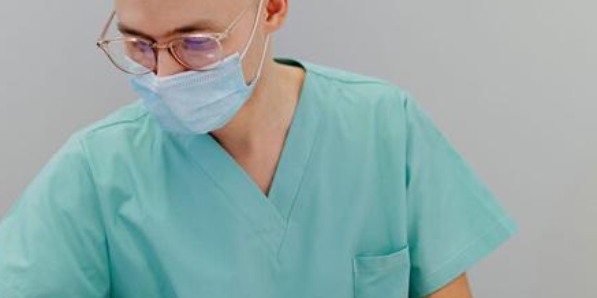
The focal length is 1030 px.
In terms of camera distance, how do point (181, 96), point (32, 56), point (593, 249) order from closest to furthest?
point (181, 96) → point (593, 249) → point (32, 56)

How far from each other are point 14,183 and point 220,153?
4.70 feet

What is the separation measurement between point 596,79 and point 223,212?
648 mm

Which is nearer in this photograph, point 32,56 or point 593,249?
point 593,249

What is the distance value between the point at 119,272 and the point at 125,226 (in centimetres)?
6

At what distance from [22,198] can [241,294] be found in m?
0.31

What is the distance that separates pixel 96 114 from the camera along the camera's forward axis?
271 cm

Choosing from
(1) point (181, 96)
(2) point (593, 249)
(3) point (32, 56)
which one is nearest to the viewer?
(1) point (181, 96)

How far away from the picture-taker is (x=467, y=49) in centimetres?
194

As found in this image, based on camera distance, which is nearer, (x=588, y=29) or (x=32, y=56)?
(x=588, y=29)

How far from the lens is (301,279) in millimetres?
1343

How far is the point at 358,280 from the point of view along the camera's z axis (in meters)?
1.37

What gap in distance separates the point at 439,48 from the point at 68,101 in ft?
3.57

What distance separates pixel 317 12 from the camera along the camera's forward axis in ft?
8.23

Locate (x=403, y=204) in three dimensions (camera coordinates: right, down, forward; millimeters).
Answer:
(141, 74, 1398)

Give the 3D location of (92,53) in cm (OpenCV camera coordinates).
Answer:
(-54, -25, 267)

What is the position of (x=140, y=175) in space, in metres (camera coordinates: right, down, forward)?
(-0.21, 0.04, 1.34)

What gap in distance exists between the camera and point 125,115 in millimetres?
1402

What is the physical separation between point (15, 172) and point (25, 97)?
20 cm

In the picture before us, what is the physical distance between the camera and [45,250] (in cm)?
130

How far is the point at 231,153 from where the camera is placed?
1.38 meters

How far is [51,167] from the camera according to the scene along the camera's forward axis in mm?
1342

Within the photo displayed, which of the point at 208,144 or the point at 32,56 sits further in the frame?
the point at 32,56
